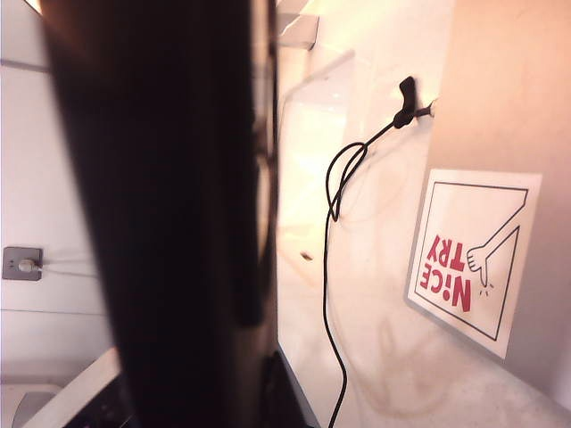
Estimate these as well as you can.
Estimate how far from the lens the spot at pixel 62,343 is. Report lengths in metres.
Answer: Estimated at 1.061m.
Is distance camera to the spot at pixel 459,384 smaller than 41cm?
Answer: yes
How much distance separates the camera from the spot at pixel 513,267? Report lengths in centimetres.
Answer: About 19.7cm from the camera.
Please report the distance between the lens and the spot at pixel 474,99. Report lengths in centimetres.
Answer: About 23.9cm.
